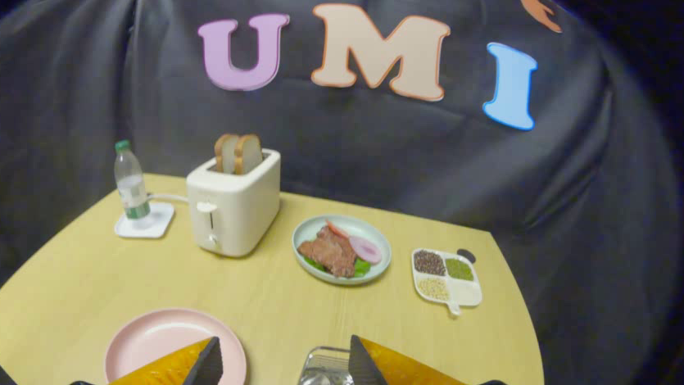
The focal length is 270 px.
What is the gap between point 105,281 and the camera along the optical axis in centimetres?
32.7

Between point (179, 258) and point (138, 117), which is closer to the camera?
point (179, 258)

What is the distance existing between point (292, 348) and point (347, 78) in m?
0.69

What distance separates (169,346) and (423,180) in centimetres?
71.2

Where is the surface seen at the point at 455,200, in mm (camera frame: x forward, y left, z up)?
(722, -326, -13)

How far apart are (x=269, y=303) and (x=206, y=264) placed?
156 mm

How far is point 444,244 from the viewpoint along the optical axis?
62.0 cm

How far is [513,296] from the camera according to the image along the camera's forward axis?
0.46 metres

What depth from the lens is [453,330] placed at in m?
0.38

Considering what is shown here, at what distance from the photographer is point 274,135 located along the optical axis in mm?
730

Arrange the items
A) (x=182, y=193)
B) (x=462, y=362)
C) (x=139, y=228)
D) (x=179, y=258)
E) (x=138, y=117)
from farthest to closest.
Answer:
(x=138, y=117) → (x=182, y=193) → (x=139, y=228) → (x=179, y=258) → (x=462, y=362)

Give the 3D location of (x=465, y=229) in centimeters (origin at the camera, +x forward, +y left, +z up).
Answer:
(69.8, -35.3, -10.4)

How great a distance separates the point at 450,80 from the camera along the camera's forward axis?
0.61m

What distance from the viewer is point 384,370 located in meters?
0.09

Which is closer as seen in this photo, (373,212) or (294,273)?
(294,273)

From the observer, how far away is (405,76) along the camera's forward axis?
62.2 centimetres

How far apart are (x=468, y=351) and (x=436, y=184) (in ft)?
1.62

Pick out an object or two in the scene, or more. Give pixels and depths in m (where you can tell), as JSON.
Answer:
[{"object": "white toaster", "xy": [233, 211], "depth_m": 0.417}, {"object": "pink plate", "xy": [158, 342], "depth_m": 0.252}, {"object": "water bottle", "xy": [131, 187]}, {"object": "wooden table", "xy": [264, 301], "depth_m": 0.383}]
